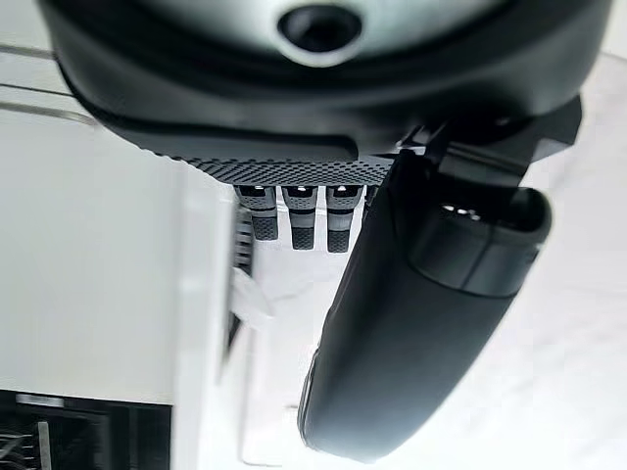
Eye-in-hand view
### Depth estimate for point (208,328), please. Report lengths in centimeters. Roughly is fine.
approximately 37cm

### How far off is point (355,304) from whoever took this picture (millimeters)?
approximately 61mm

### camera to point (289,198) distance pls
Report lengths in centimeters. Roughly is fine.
approximately 15cm

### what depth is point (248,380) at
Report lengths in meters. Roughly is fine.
approximately 0.96m

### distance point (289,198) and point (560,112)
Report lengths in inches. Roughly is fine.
approximately 5in

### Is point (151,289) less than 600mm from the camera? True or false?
true

